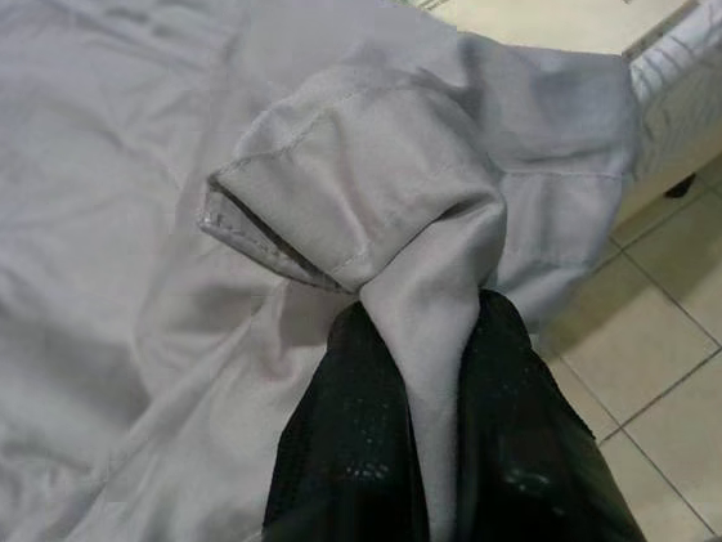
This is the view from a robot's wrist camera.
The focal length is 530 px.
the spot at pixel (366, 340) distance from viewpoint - 0.07m
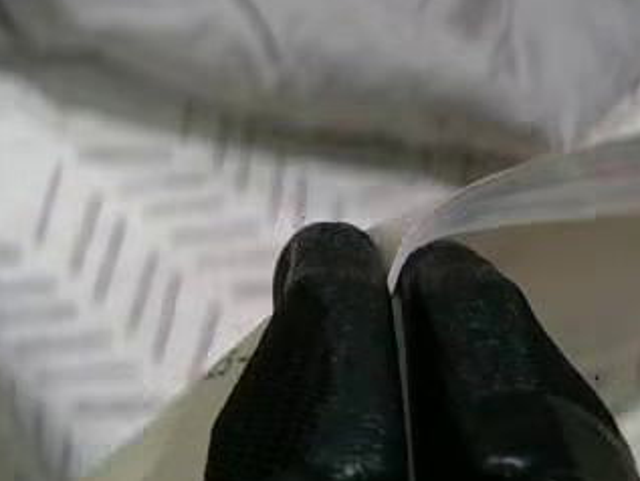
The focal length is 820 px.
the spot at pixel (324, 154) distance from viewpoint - 0.36m
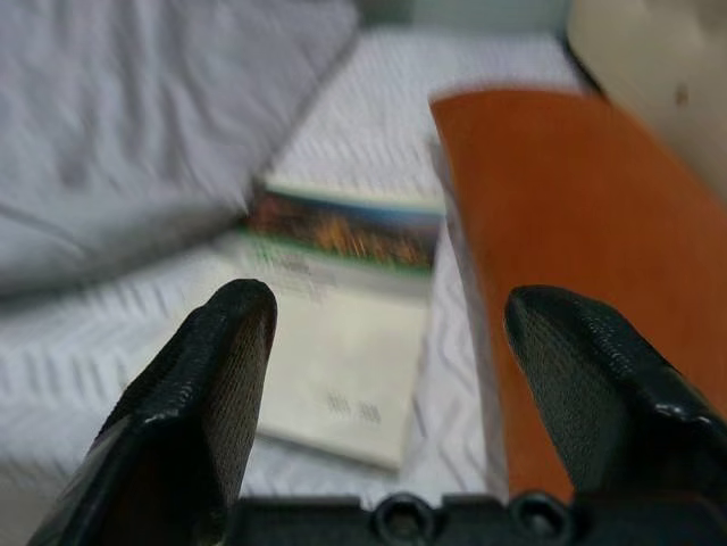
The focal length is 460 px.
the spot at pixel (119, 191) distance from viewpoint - 0.43m
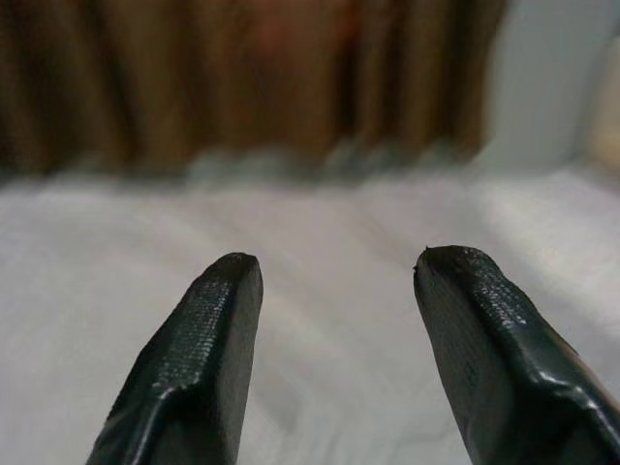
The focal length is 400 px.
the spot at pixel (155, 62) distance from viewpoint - 0.86m
